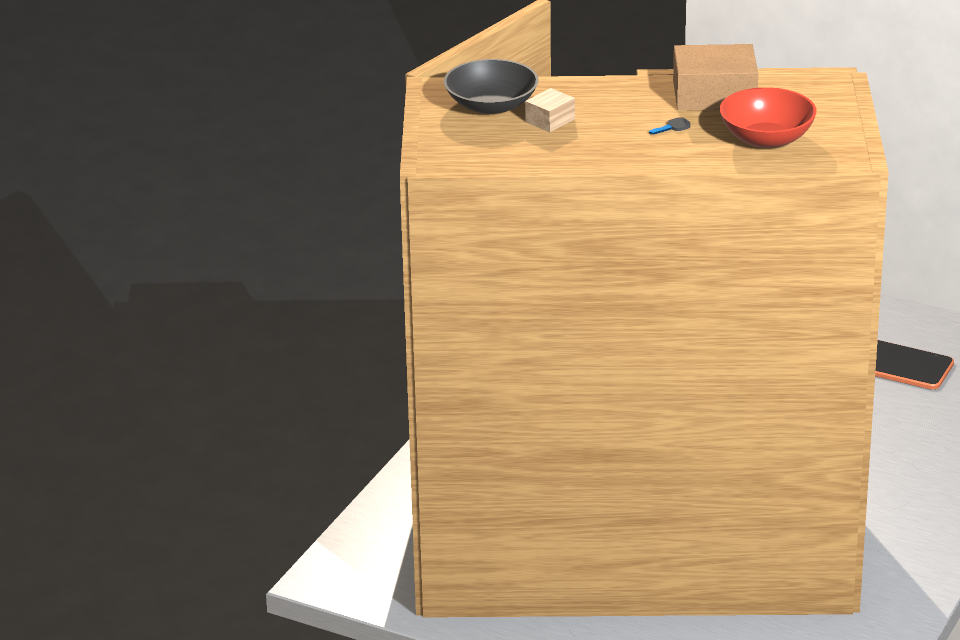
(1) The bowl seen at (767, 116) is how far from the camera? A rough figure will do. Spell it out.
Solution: three hundred four centimetres
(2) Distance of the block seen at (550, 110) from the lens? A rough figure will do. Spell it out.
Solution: three hundred two centimetres
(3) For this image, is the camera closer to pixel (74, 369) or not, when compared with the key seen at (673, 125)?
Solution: no
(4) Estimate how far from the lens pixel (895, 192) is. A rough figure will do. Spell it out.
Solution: four hundred eleven centimetres
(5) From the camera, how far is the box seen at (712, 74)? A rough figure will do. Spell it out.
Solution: three hundred five centimetres
